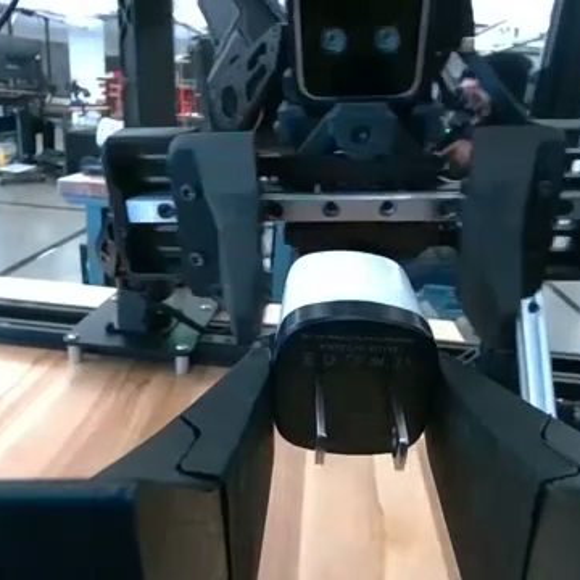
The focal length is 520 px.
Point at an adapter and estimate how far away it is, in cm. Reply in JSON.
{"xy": [353, 363], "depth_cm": 9.3}
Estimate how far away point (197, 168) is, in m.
0.16
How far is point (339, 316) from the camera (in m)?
0.09
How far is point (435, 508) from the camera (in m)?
0.36
